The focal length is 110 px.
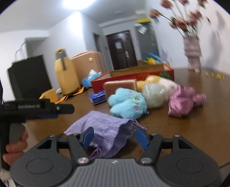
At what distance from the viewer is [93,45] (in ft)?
10.182

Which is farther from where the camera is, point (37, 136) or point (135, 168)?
point (37, 136)

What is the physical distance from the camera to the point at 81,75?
2.420 feet

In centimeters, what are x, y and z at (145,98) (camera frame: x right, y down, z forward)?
(6.8, -1.2, 23.9)

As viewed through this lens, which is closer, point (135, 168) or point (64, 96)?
point (135, 168)

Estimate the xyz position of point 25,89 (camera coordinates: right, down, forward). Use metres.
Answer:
(-0.484, -0.078, 0.417)

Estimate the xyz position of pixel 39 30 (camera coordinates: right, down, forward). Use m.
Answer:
(-2.447, -2.347, 2.172)

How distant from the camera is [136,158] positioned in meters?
0.135

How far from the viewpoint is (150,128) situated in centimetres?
19.3

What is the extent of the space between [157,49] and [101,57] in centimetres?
255.0

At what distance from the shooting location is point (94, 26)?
319.3cm

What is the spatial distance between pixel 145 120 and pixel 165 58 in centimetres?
243.0

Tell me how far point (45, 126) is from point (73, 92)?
339 millimetres

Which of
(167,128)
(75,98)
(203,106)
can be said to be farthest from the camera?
(75,98)

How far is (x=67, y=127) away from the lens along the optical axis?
0.264 metres

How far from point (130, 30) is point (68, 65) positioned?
4.491 meters

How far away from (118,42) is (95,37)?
1240mm

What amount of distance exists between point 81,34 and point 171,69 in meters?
3.011

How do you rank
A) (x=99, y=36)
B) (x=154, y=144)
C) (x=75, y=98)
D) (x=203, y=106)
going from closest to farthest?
(x=154, y=144) → (x=203, y=106) → (x=75, y=98) → (x=99, y=36)

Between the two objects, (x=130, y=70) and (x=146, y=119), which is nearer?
(x=146, y=119)

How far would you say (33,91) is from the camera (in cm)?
47.7

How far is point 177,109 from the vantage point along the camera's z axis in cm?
18.5

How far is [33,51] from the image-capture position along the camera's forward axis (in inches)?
112.43
